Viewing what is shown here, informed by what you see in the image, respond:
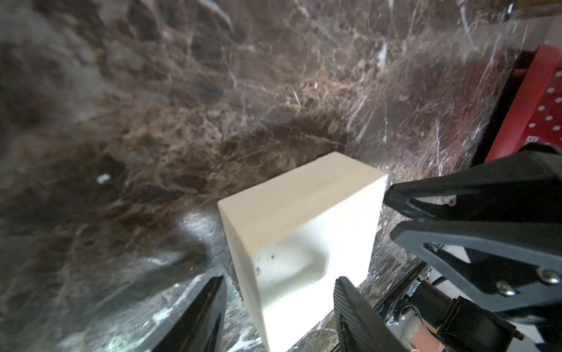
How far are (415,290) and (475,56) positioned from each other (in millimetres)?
390

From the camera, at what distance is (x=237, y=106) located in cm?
8.2

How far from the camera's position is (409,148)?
194 mm

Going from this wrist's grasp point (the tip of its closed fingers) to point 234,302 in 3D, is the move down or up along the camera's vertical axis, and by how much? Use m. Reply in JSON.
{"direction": "down", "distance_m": 0.025}

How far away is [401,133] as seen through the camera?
0.573 feet

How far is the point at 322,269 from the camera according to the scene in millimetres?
98

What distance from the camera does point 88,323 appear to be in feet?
0.257

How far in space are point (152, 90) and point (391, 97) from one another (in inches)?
5.99

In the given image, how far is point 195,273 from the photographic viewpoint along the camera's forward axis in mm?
100

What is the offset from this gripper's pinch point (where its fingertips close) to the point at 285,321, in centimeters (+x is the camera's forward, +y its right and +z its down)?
(0.1, 0.4, 1.6)

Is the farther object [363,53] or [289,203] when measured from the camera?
[363,53]

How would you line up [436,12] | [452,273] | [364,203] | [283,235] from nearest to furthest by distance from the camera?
[283,235] < [364,203] < [452,273] < [436,12]

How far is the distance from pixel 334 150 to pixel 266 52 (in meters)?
0.071

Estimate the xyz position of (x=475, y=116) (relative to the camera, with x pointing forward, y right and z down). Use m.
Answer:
(0.289, 0.291, -0.082)

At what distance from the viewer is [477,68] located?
0.227m

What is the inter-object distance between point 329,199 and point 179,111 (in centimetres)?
6.9

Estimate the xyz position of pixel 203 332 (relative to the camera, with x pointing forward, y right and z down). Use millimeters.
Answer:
(69, -26, 52)

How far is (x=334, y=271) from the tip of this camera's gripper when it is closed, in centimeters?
3.2

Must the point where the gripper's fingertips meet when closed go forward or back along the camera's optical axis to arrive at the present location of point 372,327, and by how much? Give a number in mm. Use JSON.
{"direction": "back", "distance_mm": 32}

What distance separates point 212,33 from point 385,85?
11.9 cm

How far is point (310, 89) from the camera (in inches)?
3.98

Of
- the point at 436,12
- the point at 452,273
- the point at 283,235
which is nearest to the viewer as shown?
the point at 283,235

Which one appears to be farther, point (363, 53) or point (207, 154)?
point (363, 53)

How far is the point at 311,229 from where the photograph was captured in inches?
3.21

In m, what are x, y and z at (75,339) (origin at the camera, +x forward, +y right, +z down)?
(0.078, -0.080, 0.060)

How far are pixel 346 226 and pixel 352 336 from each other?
0.134 feet

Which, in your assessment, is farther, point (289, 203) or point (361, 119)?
point (361, 119)
